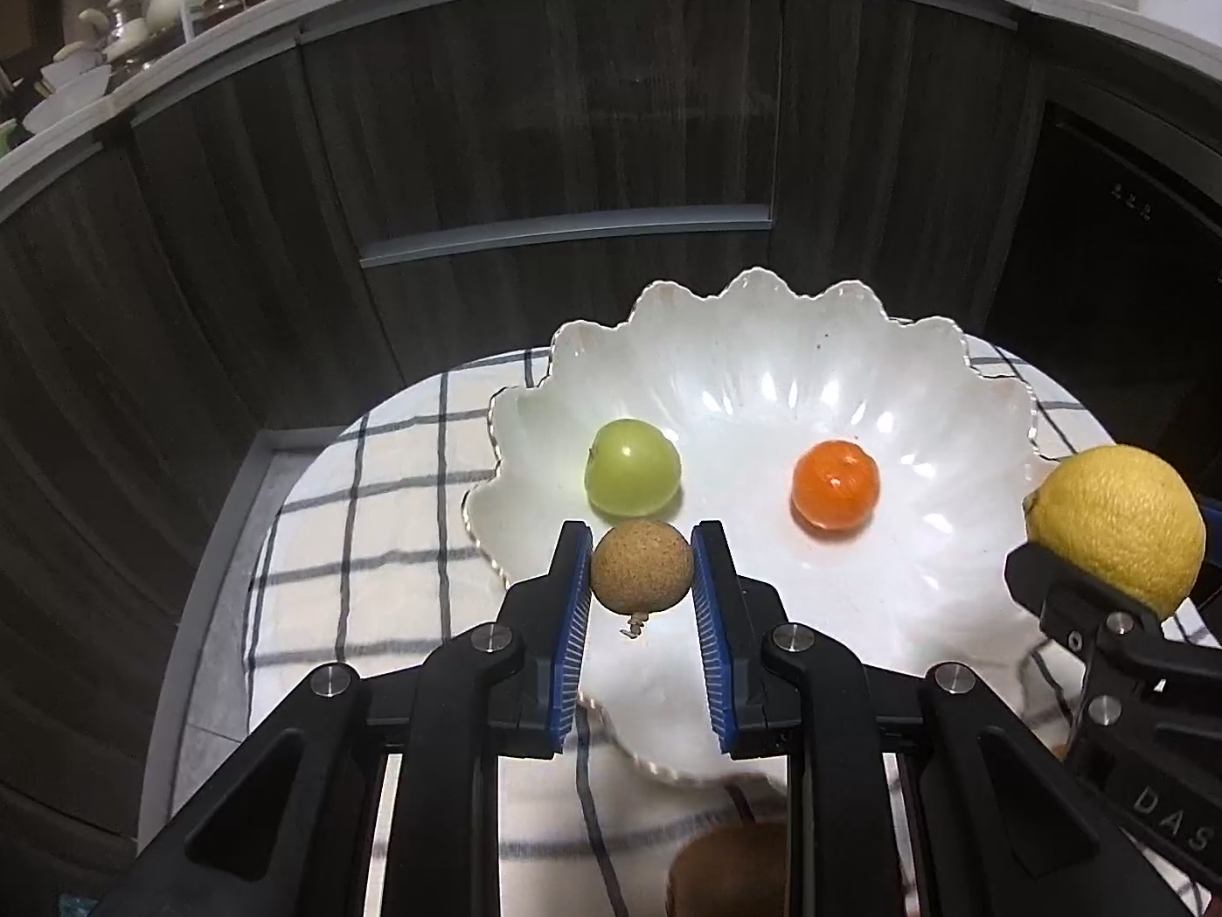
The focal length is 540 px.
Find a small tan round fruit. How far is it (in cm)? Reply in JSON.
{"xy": [643, 571], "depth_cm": 10.4}
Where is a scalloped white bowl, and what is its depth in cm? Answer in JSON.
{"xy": [822, 347], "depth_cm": 32.7}
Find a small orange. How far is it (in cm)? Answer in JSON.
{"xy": [836, 483], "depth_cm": 24.4}
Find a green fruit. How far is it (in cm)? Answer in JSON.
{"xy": [631, 468], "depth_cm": 24.9}
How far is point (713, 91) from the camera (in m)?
0.572
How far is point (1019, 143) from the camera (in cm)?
58.6
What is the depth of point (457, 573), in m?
0.261
